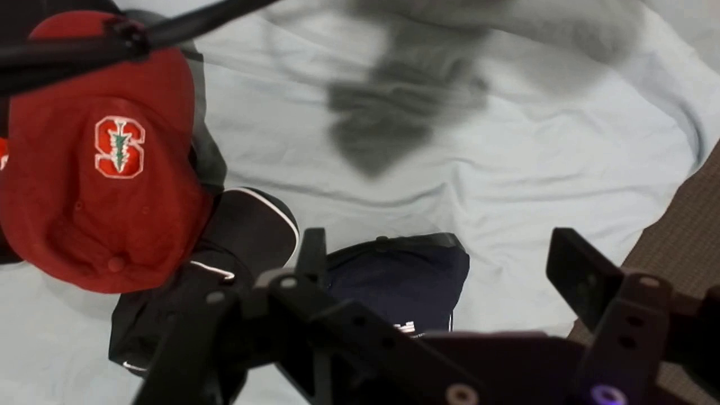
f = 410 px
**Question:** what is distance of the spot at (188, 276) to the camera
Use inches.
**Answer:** Estimated at 20.0 inches.

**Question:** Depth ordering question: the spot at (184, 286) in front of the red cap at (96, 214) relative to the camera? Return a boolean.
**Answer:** False

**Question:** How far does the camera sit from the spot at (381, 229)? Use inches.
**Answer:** The depth is 20.5 inches.

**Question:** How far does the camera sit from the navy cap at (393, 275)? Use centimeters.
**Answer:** It's 49.9 centimeters away.

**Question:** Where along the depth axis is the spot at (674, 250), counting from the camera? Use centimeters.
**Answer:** 144.7 centimeters or so.

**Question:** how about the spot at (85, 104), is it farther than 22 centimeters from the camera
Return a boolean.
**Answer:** True

